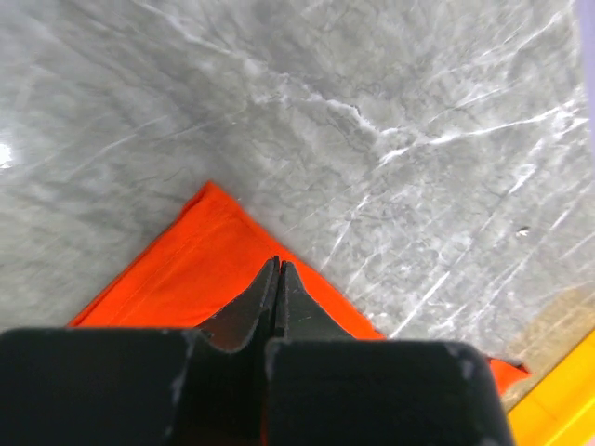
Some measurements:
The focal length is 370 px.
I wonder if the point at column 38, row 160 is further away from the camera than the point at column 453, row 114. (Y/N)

N

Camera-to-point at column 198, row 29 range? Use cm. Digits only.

14.5

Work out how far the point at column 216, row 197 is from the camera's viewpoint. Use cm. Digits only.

18.1

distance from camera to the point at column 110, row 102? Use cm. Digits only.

14.3

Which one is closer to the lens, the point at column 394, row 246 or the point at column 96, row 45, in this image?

point at column 96, row 45

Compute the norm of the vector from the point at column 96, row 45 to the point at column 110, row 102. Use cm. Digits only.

2.1

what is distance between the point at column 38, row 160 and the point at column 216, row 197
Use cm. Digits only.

7.4

